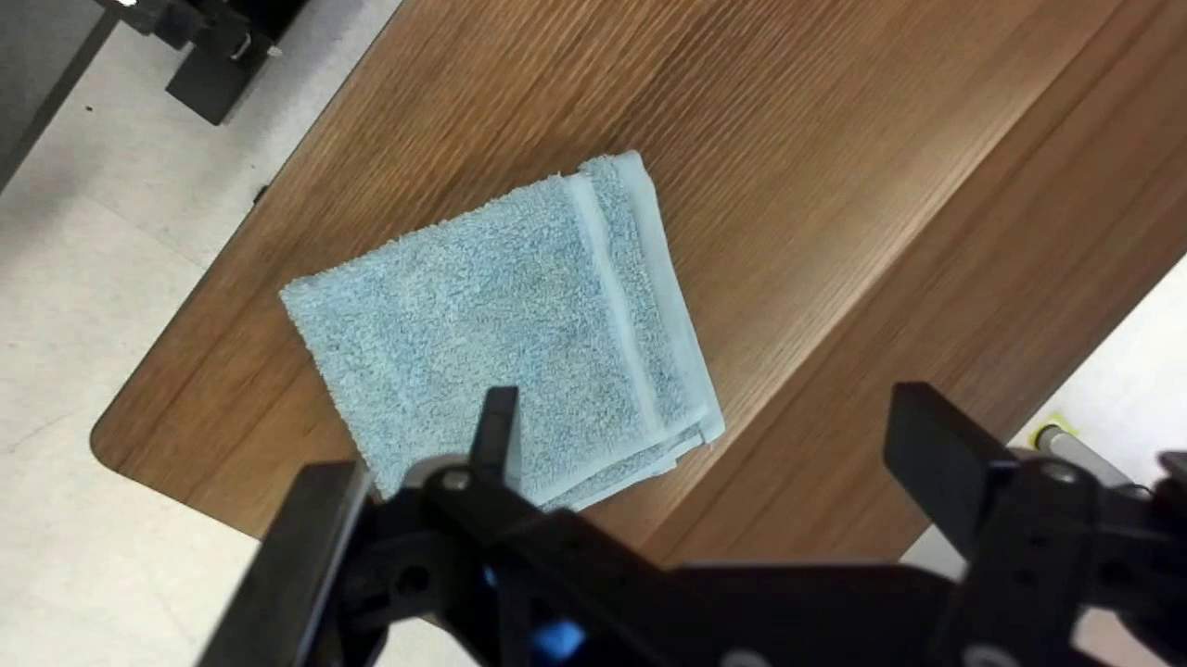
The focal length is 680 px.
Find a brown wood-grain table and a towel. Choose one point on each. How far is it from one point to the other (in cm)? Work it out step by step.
Brown wood-grain table: pixel (835, 186), depth ≈ 35.6 cm
Towel: pixel (519, 316), depth ≈ 32.5 cm
Gap in the image plane ≈ 17.6 cm
Depth gap = 35.6 - 32.5 = 3.1 cm
Distance = sqrt(gap in the image plane^2 + depth gap^2) = sqrt(17.6^2 + 3.1^2) = 17.9 cm
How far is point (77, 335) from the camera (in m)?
0.934
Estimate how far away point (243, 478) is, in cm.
34.2
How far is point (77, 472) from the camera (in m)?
0.994
